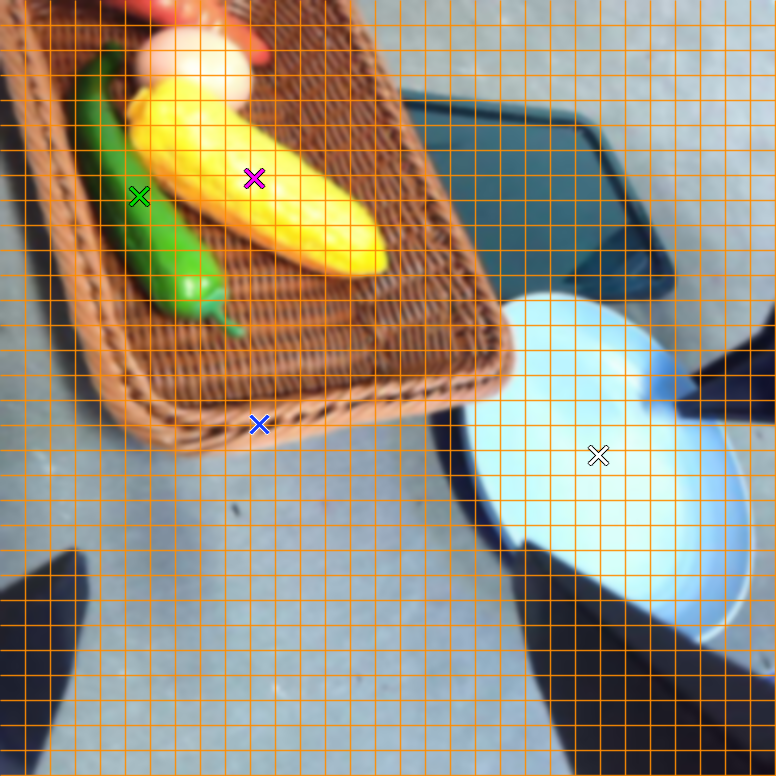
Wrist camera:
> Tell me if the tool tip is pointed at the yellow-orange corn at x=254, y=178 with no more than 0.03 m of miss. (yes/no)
no
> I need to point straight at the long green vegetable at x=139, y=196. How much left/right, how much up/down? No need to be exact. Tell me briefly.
Slide 0.07 m left and 0.04 m up.
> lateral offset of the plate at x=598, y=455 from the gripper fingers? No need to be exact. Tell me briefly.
That's 0.17 m right.
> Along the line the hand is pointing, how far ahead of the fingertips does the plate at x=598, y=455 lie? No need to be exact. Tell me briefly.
0.28 m forward.
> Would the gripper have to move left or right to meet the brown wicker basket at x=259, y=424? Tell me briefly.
Looks like left.
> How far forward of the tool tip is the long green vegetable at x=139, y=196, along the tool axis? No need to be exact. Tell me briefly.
0.21 m in the pointing direction.
